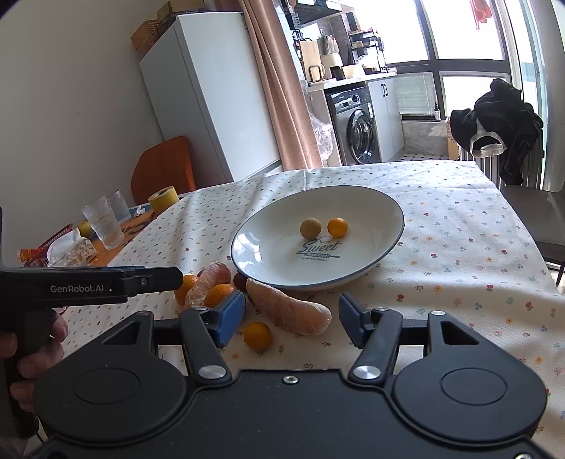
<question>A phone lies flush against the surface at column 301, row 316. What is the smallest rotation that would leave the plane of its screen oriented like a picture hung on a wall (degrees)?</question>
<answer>17</answer>
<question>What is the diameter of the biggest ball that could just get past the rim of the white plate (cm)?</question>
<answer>19.2</answer>
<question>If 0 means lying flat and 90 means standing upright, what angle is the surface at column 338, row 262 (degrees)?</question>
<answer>2</answer>
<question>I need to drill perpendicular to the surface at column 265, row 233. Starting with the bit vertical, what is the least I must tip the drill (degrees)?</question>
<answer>42</answer>
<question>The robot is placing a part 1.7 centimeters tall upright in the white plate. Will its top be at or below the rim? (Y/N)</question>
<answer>Y</answer>
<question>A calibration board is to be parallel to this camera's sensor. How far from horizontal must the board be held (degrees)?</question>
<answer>61</answer>
